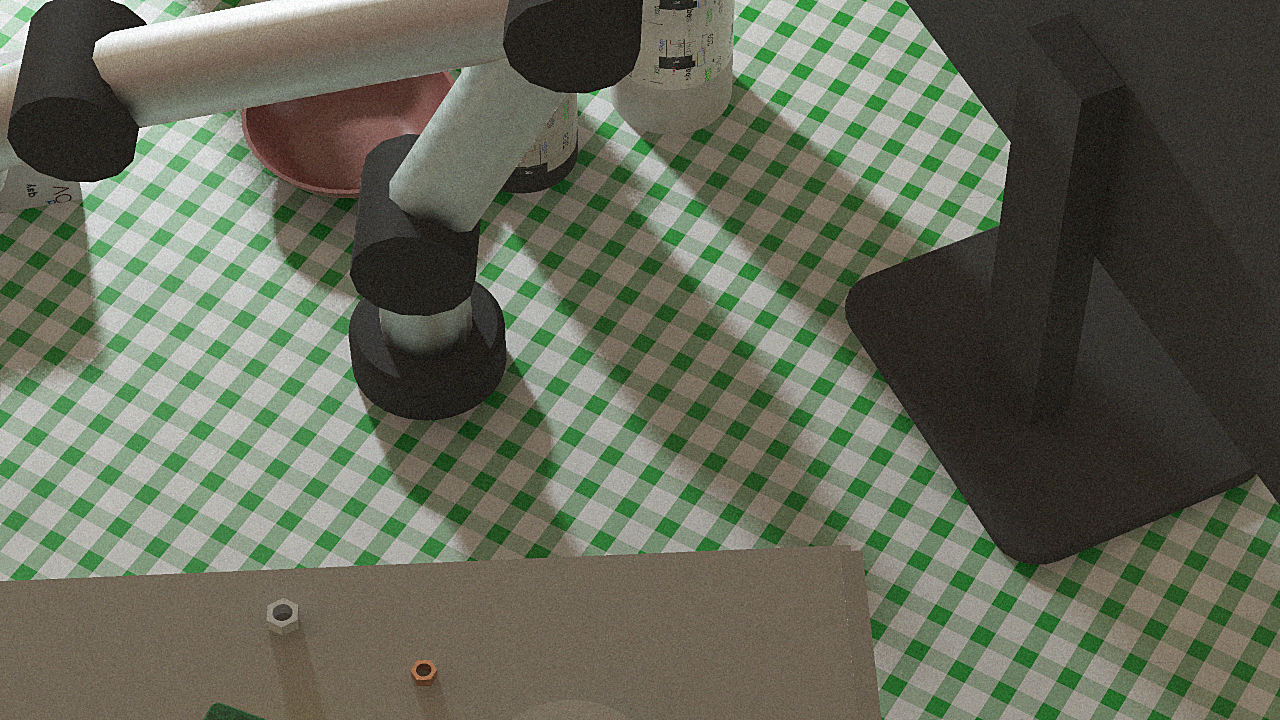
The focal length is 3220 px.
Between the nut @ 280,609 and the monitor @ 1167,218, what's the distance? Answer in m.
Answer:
Looks like 0.53 metres.
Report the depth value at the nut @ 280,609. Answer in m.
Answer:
I'd say 1.35 metres.
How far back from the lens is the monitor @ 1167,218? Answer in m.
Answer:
Estimated at 1.62 metres.
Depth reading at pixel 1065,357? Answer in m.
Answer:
I'd say 1.77 metres.
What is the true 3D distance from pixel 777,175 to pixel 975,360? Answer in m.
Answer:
Approximately 0.19 metres.
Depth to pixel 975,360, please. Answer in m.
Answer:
Maybe 1.84 metres.
